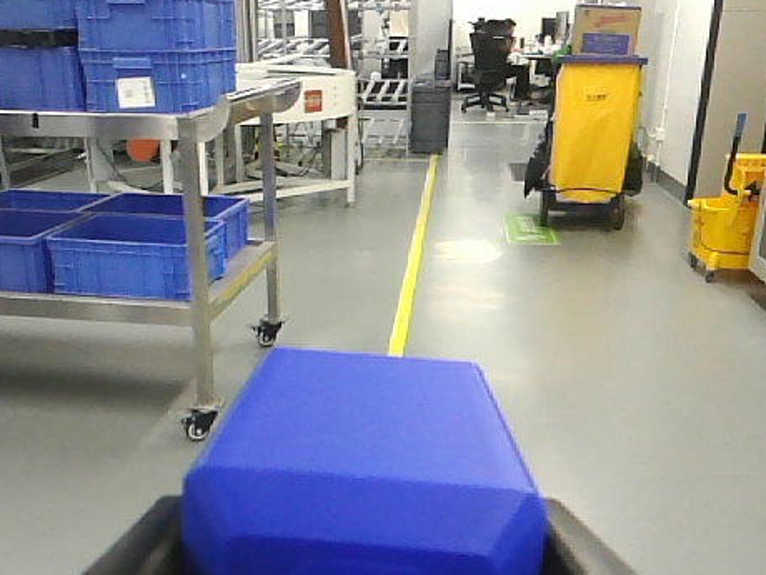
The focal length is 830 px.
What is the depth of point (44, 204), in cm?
269.2
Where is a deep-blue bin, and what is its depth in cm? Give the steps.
Pixel: (360, 485)
Edges: (186, 560), (537, 566)
Span in pixels = √((537 - 186)² + (566 - 560)²) = 351 px
Physical span ≈ 4.3 cm
Distance = focal length · physical span / span in pixels = 830 · 4.3 / 351 = 10.2 cm
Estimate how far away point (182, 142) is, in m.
1.99
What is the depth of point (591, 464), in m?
2.22
